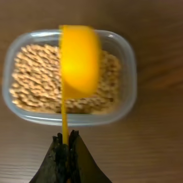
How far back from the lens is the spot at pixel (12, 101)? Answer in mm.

186 mm

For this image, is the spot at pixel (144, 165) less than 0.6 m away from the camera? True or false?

True

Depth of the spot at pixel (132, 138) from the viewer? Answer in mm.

260 mm

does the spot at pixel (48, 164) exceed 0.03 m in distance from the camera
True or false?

True

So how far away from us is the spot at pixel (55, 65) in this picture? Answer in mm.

224 mm

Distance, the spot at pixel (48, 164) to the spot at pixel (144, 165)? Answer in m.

0.221 m

